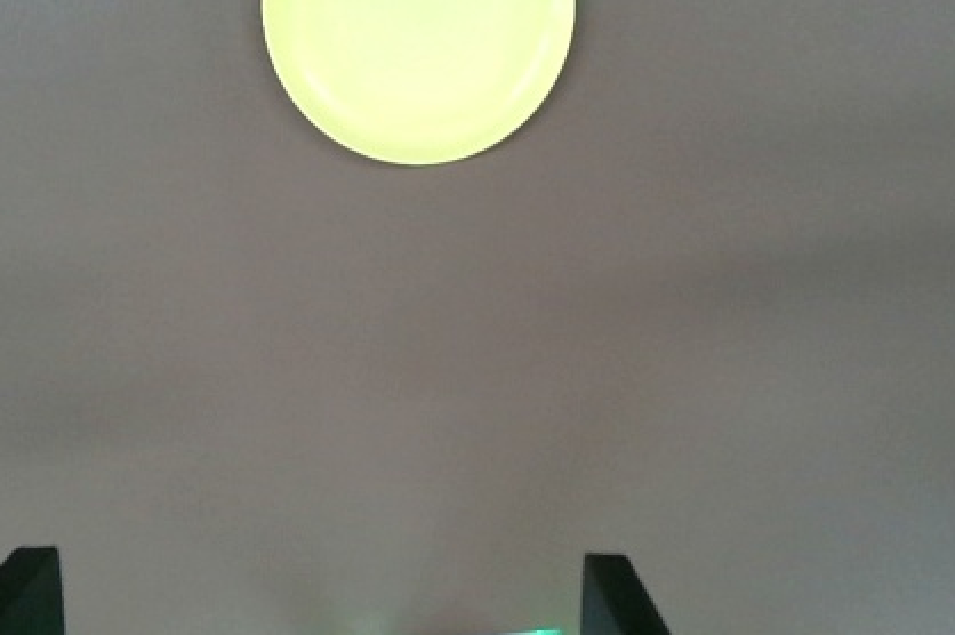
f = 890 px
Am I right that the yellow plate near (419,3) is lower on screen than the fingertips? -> no
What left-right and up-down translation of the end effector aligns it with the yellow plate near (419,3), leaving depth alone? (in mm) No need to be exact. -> 32 right; 167 up
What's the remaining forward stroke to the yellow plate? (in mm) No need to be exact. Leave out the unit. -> 392
